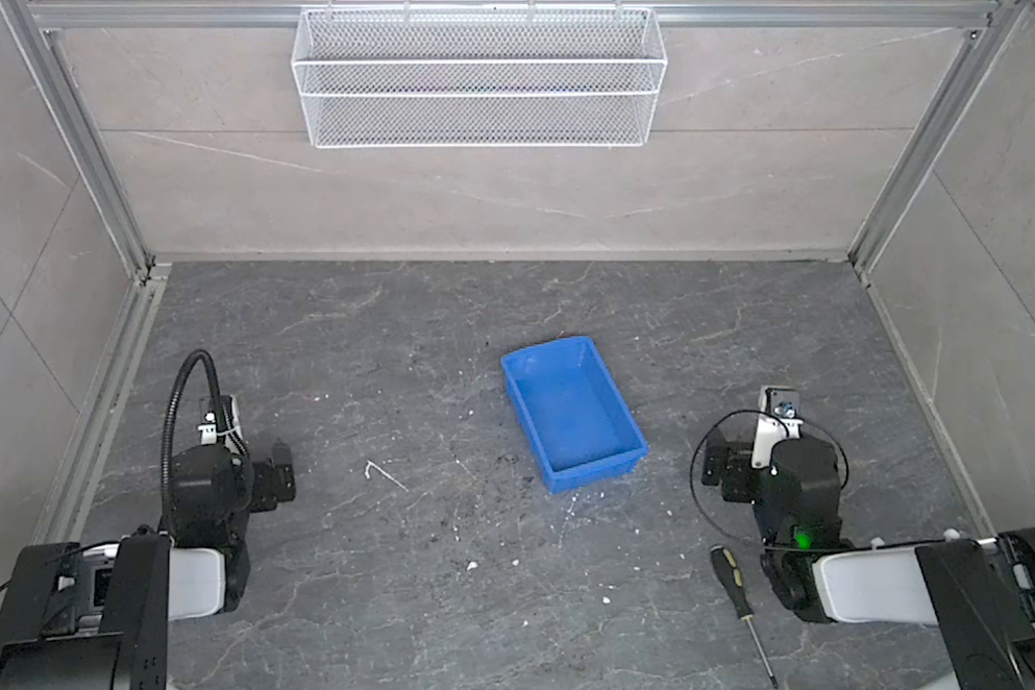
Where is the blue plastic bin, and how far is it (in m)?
(575, 418), 1.007 m
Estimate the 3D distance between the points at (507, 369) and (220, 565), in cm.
46.4
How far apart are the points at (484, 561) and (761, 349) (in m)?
0.527
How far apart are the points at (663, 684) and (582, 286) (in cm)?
59.0
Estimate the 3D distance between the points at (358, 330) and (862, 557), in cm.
73.7
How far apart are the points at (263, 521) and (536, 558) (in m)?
0.343
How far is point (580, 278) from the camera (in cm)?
120.8
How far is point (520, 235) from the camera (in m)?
1.242
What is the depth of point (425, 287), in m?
1.202
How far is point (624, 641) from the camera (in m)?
0.855
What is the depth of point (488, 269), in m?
1.224
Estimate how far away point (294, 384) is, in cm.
108.2
